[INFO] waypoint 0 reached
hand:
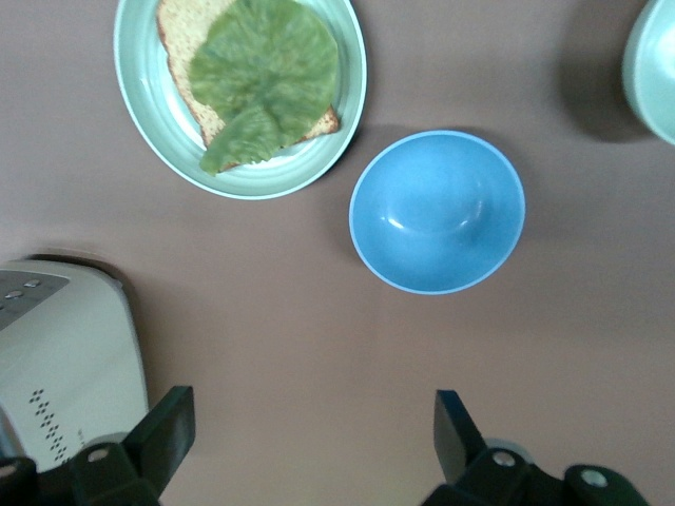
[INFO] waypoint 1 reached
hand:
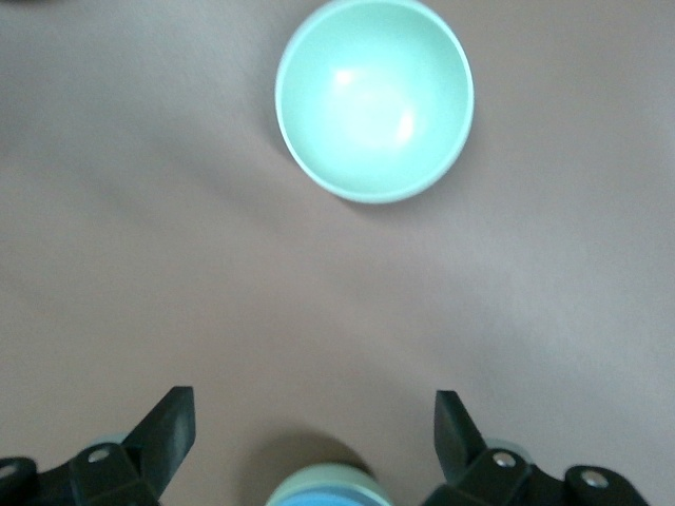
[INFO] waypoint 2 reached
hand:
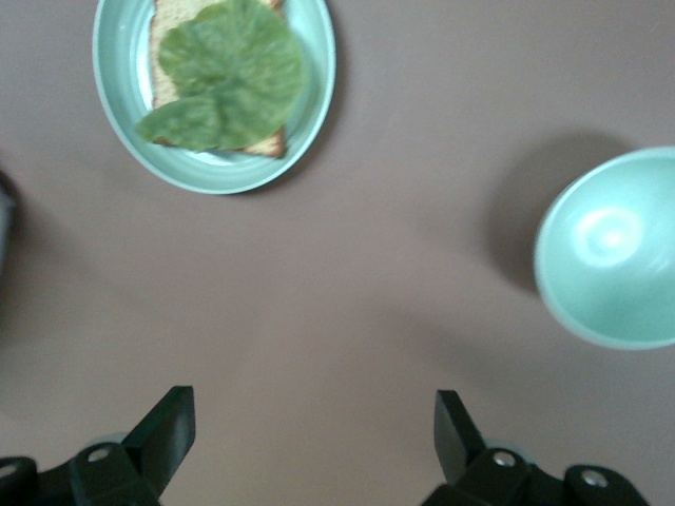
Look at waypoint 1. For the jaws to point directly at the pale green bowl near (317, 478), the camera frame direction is down.
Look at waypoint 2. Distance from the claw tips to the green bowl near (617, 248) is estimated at 27 cm.
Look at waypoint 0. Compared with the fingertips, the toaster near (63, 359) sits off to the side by 23 cm left.
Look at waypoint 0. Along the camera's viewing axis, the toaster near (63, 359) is 35 cm out.
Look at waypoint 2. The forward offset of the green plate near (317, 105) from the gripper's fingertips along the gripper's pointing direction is 16 cm.
